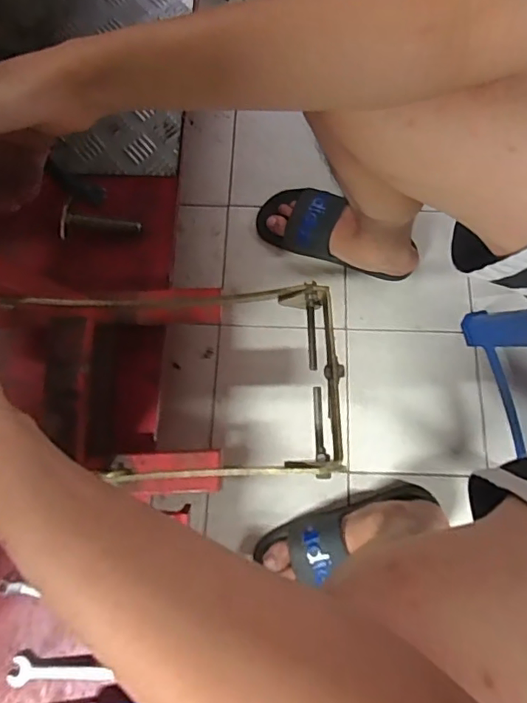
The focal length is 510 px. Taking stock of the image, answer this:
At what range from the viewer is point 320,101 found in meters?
0.289

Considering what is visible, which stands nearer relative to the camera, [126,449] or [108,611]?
[108,611]

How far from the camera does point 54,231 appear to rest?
26.55 inches

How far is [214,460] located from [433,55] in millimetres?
468

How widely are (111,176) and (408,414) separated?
0.551 meters

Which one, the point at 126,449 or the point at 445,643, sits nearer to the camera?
the point at 445,643

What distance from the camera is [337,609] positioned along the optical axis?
11.14 inches

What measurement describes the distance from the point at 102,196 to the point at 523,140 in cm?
52.9

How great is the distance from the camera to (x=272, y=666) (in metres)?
0.245

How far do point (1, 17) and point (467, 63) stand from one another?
74.8cm

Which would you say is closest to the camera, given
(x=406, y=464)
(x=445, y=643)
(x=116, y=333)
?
(x=445, y=643)

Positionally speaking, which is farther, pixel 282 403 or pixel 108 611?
pixel 282 403

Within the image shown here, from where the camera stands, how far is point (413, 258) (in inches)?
28.85

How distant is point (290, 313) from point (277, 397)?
12.6 centimetres

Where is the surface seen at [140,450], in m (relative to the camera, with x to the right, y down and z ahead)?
(-0.137, 0.091, 0.635)

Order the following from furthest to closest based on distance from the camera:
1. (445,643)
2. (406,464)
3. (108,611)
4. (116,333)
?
(406,464) > (116,333) > (445,643) > (108,611)

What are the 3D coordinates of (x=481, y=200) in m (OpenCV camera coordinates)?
(0.168, -0.119, 0.363)

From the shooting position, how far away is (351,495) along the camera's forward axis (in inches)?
31.41

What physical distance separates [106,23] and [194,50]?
0.554 meters

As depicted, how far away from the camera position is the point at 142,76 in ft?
0.871

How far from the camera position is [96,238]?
637 mm

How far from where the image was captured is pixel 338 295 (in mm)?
808

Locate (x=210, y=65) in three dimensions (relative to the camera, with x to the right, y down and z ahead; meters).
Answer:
(-0.032, -0.171, 0.266)
